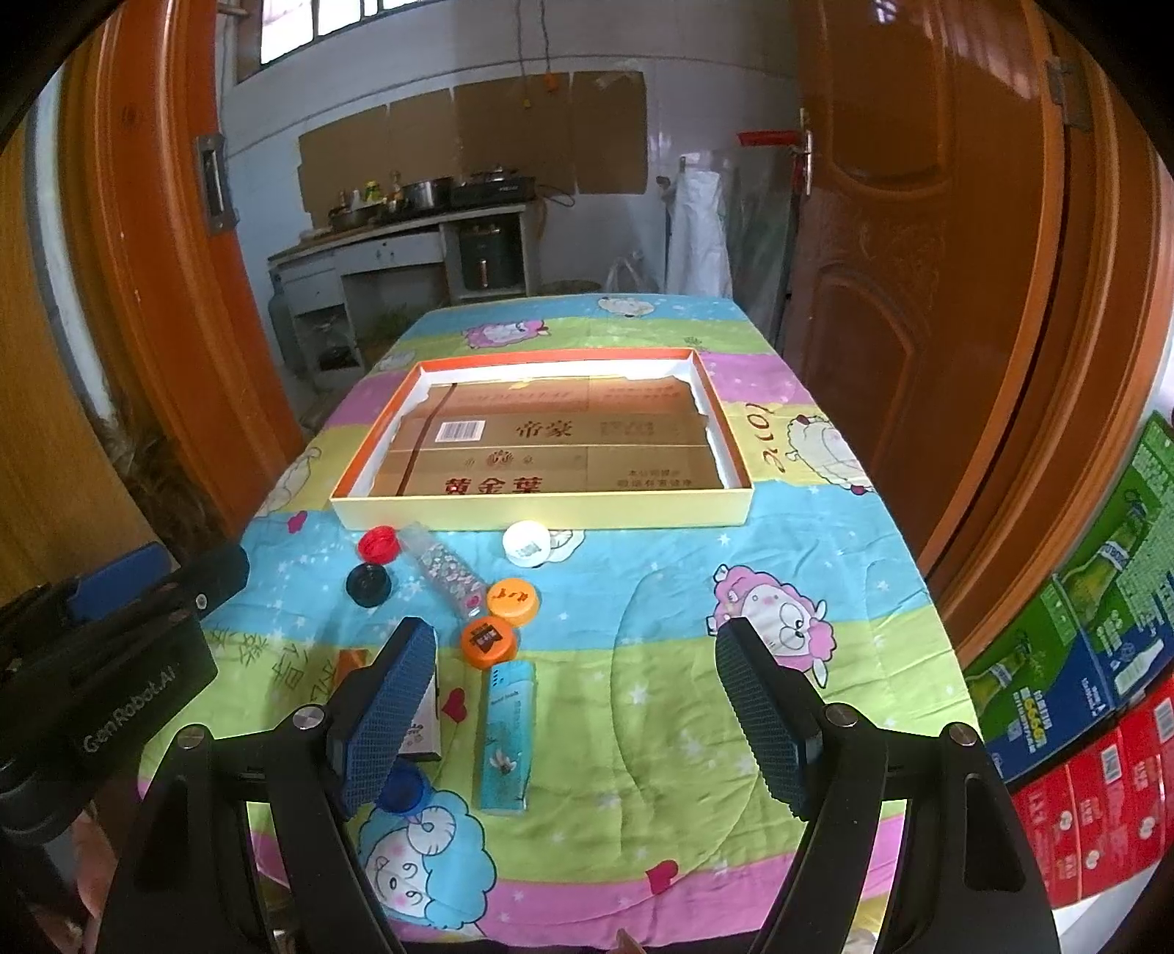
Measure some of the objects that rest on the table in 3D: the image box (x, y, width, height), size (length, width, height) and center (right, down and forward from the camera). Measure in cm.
1. clear tube with beads: [396, 523, 90, 96], [8.1, 2.2, 1.7], [-9.3, 5.7, 27.1] cm

